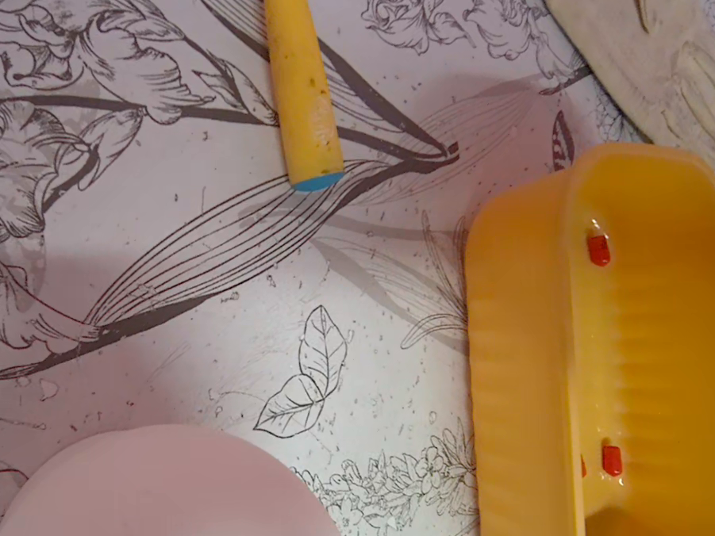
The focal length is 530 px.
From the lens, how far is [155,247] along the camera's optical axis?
0.214 m

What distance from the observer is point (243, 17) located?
0.253m

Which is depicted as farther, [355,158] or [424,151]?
[424,151]

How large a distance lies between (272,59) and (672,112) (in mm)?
344

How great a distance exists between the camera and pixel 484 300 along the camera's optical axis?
31.3 centimetres

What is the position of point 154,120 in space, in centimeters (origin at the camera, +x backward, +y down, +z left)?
(-21.9, -5.9, 8.7)

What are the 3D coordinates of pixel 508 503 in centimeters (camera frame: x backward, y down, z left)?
(-30.0, 11.7, -7.5)

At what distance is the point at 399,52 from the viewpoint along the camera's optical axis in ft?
1.039

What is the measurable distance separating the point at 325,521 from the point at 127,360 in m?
0.104

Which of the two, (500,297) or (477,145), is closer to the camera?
(500,297)

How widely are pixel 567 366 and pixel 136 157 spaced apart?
0.687 ft

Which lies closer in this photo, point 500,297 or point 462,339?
point 500,297

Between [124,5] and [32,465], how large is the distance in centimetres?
17.9

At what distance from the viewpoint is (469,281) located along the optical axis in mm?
325

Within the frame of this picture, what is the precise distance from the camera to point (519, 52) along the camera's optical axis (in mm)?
384

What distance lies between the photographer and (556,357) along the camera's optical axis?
27.4cm

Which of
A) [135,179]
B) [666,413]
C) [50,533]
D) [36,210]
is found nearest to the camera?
[50,533]

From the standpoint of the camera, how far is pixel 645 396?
0.403 metres

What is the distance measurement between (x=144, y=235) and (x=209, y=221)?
3.1 cm

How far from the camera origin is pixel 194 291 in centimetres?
22.4

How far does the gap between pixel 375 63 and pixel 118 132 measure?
149 millimetres

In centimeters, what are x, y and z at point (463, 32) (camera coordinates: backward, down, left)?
(-35.1, -12.6, -5.5)

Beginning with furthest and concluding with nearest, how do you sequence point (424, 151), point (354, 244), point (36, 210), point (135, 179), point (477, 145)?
1. point (477, 145)
2. point (424, 151)
3. point (354, 244)
4. point (135, 179)
5. point (36, 210)
